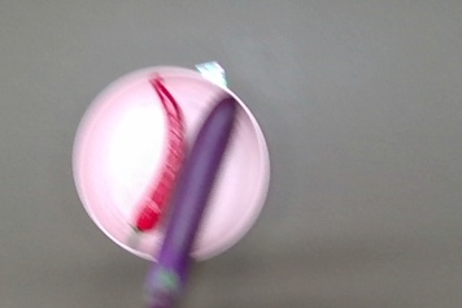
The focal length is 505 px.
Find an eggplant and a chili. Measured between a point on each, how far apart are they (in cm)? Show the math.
Eggplant: at (192, 193), depth: about 50.3 cm
Chili: at (176, 139), depth: about 53.4 cm
Offset across the image: about 6.0 cm
Depth offset = 53.4 - 50.3 = 3.1 cm
Straight-line distance = sqrt(offset across the image^2 + depth offset^2) = sqrt(6.0^2 + 3.1^2) = 6.8 cm
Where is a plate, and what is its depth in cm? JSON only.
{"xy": [103, 165], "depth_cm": 53.5}
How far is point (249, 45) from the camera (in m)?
0.527
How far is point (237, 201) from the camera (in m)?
0.534
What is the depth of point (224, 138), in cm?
51.2
